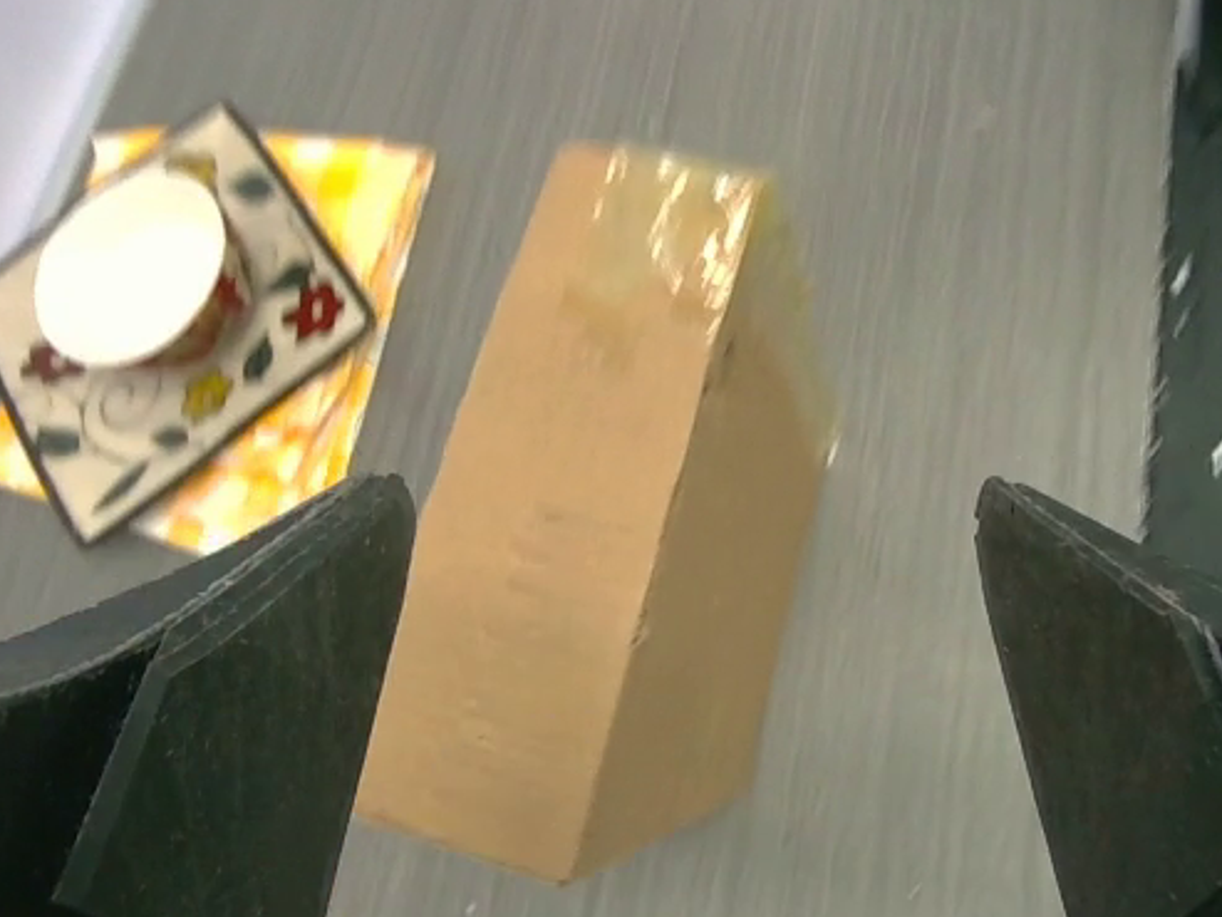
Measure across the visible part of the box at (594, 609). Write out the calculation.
Actual size ≈ 17.8 cm
Endpoints: (530, 873), (705, 164)
Size in the image = √((705 - 530)² + (873 - 164)²) = 730 px
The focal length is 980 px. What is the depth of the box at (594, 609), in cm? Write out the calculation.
Depth = focal length · actual size / size in the image = 980 · 17.8 / 730 = 23.9 cm
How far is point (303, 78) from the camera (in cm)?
65.5
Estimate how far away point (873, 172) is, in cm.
54.8
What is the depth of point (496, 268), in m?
0.58
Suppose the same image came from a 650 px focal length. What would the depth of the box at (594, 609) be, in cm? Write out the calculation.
Depth = focal length · actual size / size in the image = 650 · 17.8 / 730 = 15.8 cm
